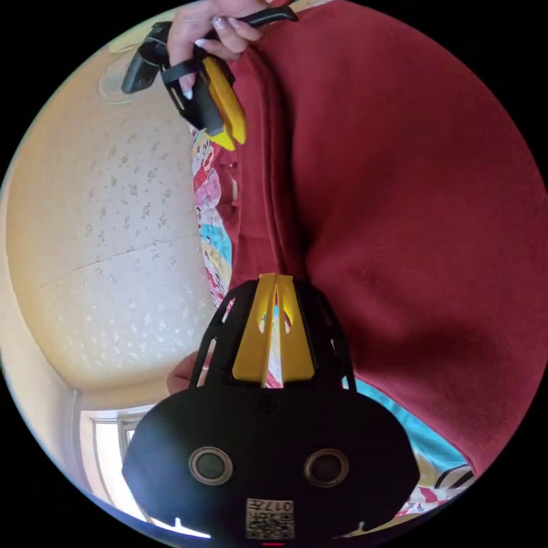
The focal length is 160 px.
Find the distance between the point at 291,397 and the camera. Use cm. 4.9 cm
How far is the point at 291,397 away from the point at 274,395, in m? 0.006 m
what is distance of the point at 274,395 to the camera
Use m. 0.049 m
